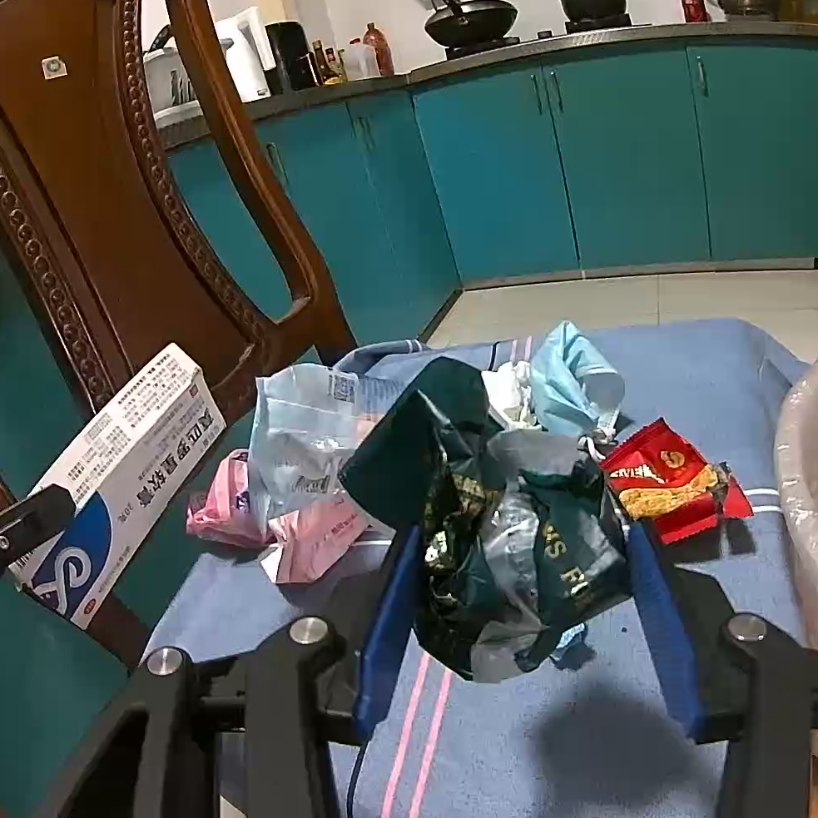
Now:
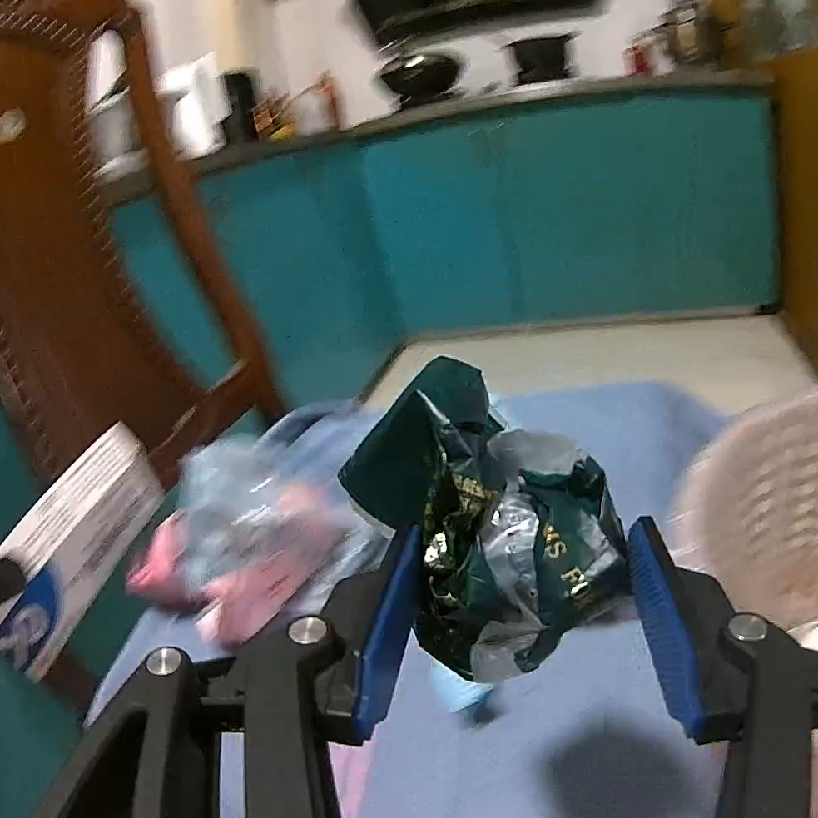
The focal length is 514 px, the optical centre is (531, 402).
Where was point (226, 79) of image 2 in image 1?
[269, 32]
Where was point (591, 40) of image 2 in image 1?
out of view
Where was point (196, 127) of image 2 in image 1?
[244, 77]
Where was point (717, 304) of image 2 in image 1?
[776, 256]
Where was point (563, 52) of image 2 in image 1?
[616, 0]
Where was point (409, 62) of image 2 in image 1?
[457, 12]
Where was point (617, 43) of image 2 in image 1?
out of view
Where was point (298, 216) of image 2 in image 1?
[351, 163]
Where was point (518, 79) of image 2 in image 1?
[570, 26]
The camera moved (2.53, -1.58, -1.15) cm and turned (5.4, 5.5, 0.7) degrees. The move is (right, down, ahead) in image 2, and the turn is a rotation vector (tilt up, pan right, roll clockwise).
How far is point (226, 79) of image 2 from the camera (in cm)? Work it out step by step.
Match in image 1: (269, 32)
Lens distortion: too large to triangulate
Estimated depth ≈ 104.4 cm
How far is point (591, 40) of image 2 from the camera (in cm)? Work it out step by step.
Match in image 1: out of view, so can't triangulate
Estimated depth ≈ 155.2 cm
